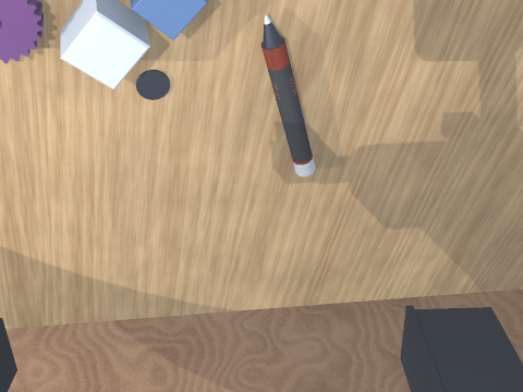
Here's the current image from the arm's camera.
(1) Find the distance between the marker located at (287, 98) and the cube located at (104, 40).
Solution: 13.8 cm
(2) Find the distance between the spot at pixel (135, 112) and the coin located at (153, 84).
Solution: 2.7 cm
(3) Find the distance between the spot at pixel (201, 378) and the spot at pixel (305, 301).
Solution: 16.0 cm
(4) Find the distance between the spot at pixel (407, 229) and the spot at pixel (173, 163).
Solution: 25.0 cm
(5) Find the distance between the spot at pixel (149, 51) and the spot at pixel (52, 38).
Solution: 6.1 cm
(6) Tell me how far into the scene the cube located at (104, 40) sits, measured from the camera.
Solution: 34.5 cm
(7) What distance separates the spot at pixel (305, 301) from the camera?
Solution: 63.3 cm
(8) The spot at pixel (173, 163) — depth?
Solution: 46.6 cm
